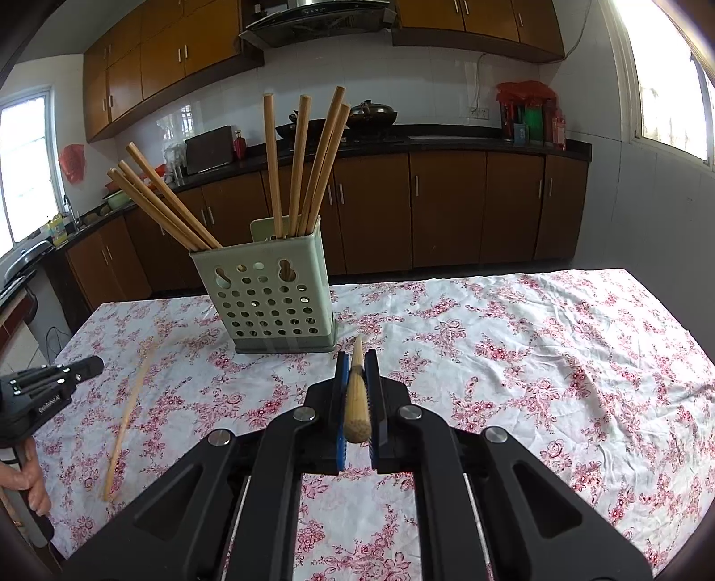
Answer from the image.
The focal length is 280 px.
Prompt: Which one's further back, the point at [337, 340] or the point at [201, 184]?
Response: point at [201, 184]

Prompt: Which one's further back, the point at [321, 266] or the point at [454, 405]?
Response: point at [321, 266]

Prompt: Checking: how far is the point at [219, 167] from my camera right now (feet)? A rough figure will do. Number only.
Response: 5

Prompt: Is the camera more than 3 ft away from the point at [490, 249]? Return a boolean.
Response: True

